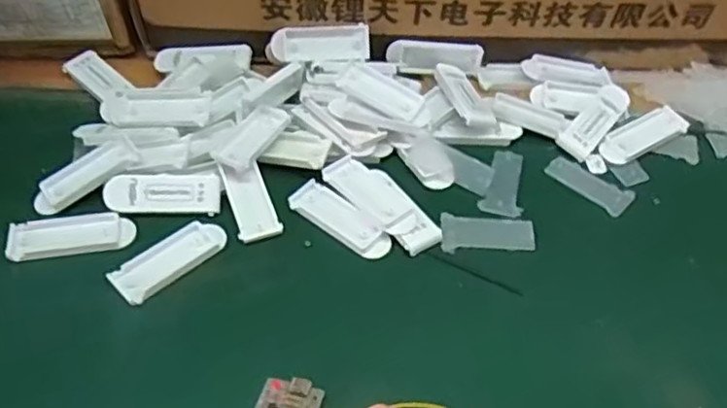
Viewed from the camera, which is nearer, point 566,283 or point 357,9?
point 566,283

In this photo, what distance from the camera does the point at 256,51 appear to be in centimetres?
41.9

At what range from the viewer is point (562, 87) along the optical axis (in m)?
0.423

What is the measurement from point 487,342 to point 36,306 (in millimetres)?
206

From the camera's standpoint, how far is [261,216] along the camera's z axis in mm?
350

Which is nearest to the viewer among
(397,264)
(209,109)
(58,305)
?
(58,305)

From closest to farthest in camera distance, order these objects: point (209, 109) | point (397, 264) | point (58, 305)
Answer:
1. point (58, 305)
2. point (397, 264)
3. point (209, 109)

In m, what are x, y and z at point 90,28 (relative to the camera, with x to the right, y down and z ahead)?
(-0.162, -0.104, 0.406)

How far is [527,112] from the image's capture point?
16.25 inches

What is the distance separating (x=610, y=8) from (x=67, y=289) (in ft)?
1.095

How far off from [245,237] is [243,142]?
55 millimetres

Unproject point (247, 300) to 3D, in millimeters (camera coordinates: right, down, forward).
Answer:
(-55, 46, 325)

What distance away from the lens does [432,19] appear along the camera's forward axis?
1.335 feet

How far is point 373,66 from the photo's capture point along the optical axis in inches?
15.67

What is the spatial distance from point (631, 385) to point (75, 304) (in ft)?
0.832

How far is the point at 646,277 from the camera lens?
347mm

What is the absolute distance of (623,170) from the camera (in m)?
0.393

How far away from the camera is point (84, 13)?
39.4 centimetres

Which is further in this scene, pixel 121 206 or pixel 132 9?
pixel 132 9

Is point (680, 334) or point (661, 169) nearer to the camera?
point (680, 334)

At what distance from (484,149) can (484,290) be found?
0.100 m

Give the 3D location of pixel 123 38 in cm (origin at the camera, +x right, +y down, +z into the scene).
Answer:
(-14.6, -10.1, 41.7)

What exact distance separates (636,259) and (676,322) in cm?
3.8
